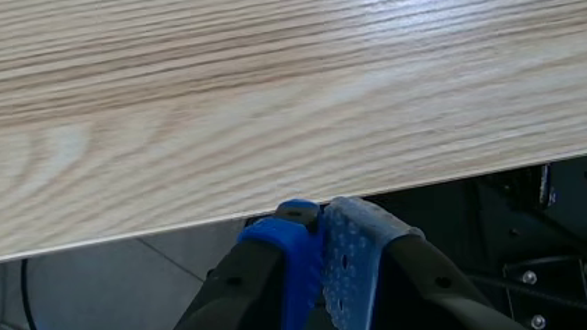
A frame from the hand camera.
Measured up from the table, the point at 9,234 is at 0 inches.
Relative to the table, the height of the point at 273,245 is 2 inches.
